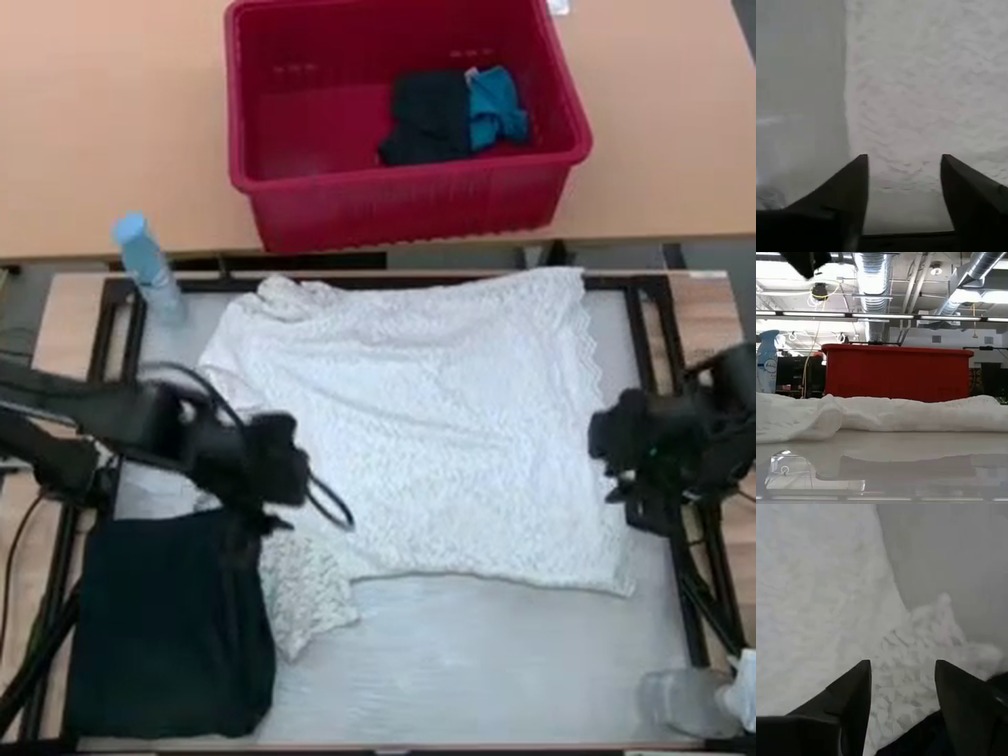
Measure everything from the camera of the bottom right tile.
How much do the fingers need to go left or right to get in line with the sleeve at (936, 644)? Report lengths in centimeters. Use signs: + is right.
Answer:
6.5
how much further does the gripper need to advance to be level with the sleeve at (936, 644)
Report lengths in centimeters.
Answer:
19.3
